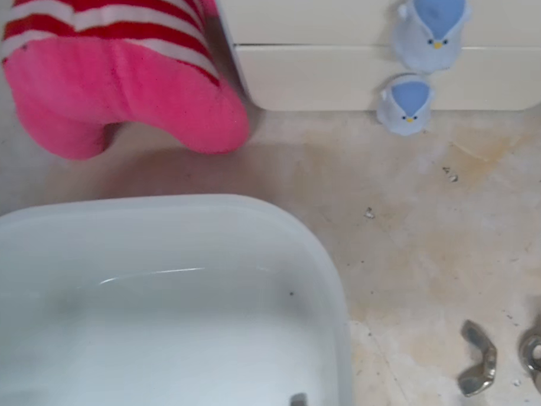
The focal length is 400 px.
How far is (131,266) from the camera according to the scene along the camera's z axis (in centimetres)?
22.2

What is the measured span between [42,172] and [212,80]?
118mm

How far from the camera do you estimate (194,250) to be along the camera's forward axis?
0.671ft

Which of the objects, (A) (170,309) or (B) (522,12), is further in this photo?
(A) (170,309)

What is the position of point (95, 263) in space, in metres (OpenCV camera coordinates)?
(-0.082, 0.029, 0.216)

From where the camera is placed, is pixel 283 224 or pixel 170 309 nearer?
pixel 283 224

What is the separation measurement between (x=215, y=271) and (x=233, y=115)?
0.252 ft

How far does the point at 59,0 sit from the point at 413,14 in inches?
5.50

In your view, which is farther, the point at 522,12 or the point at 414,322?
the point at 414,322

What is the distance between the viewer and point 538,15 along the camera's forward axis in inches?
6.22

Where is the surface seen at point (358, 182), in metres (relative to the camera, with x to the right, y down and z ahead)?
(0.052, -0.010, 0.227)

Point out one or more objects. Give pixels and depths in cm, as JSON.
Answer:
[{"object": "pink striped plush", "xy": [110, 58], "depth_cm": 18.7}]

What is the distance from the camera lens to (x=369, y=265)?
21.2 cm

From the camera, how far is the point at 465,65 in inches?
7.53

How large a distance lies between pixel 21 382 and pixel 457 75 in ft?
0.86

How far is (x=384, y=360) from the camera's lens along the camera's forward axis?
0.646 ft

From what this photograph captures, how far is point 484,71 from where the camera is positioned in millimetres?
193

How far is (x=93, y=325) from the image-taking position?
8.86 inches
